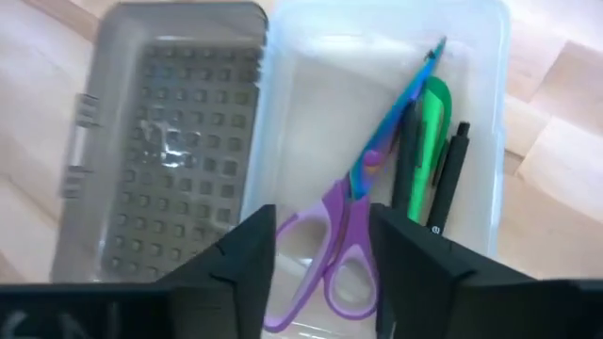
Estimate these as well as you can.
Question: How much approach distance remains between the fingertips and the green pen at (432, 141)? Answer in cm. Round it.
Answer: around 8 cm

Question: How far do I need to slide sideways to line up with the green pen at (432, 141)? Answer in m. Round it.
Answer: 0.07 m to the right

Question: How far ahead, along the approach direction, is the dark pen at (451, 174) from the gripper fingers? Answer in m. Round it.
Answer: around 0.07 m

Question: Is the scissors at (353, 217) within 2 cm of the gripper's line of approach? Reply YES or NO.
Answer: NO

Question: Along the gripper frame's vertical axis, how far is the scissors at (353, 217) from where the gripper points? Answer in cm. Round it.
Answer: 4 cm down

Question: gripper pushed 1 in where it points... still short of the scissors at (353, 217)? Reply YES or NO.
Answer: YES

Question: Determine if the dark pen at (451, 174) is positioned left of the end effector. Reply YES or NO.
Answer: NO

